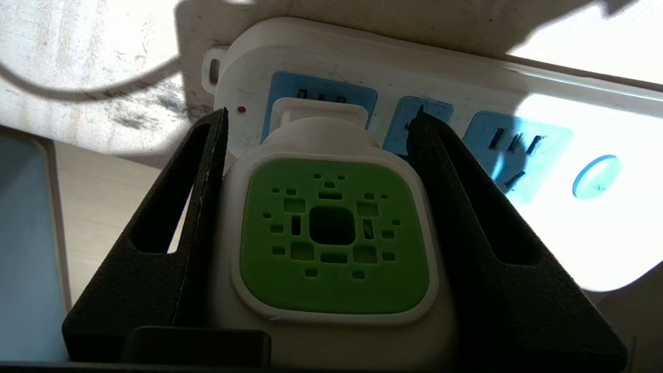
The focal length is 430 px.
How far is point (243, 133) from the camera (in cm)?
16.3
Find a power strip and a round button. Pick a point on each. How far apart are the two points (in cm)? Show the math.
Power strip: pixel (520, 88), depth ≈ 14.5 cm
Round button: pixel (596, 186), depth ≈ 15.9 cm
Offset across the image ≈ 5.0 cm
Depth offset = 15.9 - 14.5 = 1.4 cm
Total distance = √(offset across the image² + depth offset²) = √(5.0² + 1.4²) = 5.2 cm
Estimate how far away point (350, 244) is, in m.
0.082
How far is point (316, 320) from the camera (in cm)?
7.3
